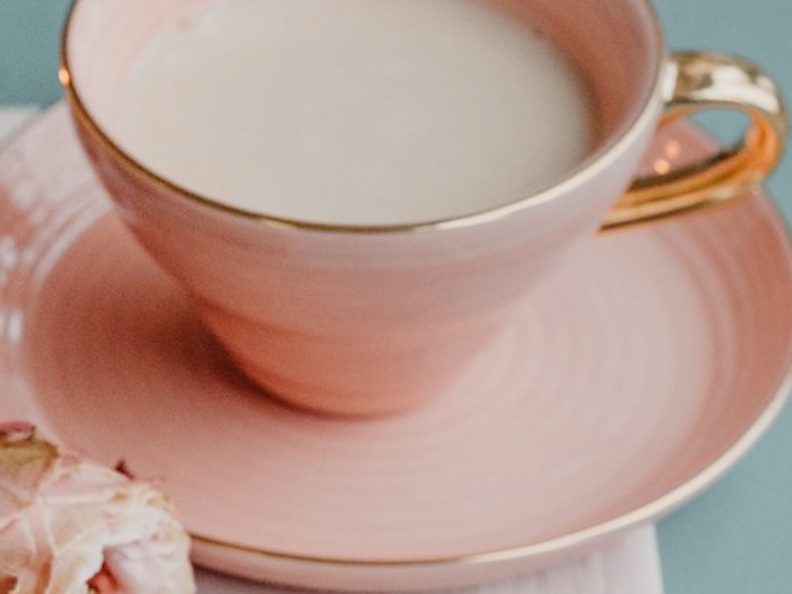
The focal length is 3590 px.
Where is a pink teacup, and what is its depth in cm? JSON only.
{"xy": [437, 267], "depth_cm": 57.3}
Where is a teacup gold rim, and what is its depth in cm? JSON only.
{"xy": [421, 222], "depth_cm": 57.1}
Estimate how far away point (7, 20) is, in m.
0.766
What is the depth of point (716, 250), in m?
0.651
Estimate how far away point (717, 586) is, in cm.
61.7
